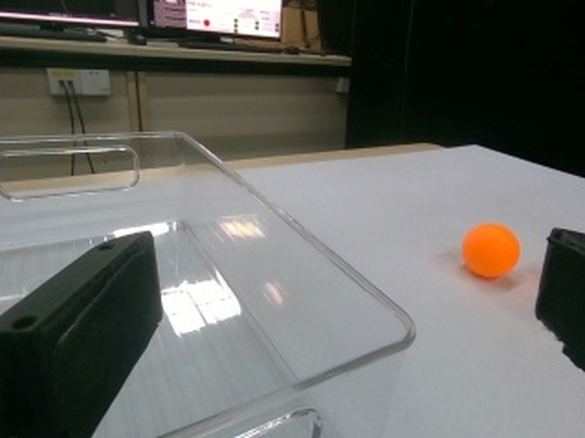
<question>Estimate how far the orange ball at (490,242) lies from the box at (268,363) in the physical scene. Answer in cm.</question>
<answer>approx. 18.0 centimeters</answer>
